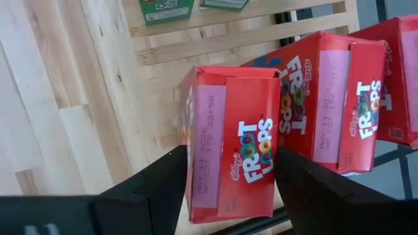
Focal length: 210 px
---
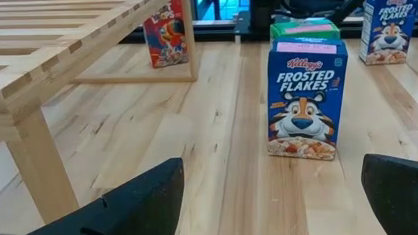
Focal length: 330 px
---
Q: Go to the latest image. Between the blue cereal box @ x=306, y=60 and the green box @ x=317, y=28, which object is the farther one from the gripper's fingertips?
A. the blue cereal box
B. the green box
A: B
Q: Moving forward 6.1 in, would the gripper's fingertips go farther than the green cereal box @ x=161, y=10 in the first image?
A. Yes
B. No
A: A
